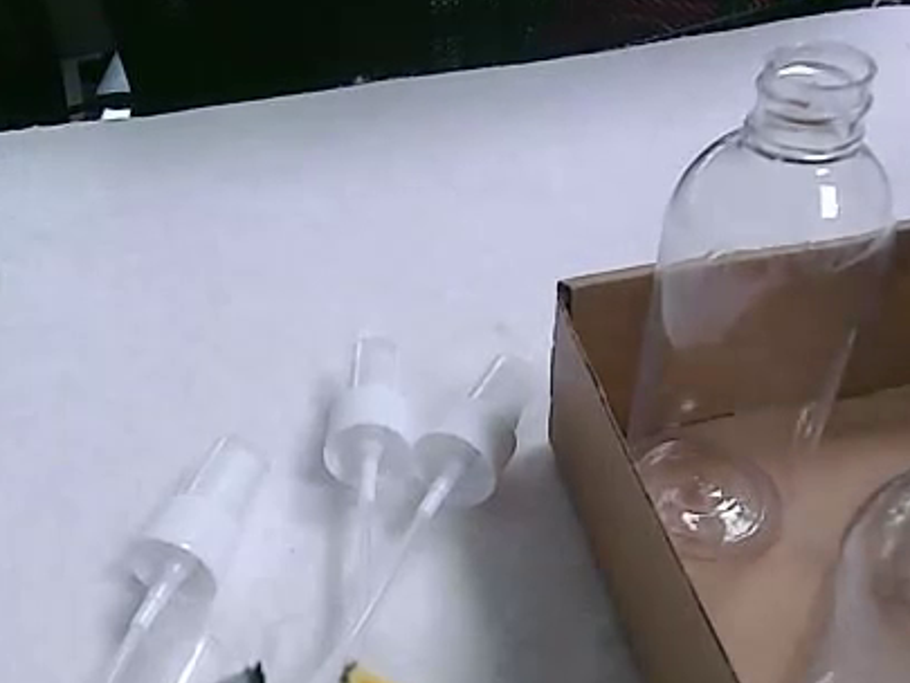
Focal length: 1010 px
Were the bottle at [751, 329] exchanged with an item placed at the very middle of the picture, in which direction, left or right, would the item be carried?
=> right
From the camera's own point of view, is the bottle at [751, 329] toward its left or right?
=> right
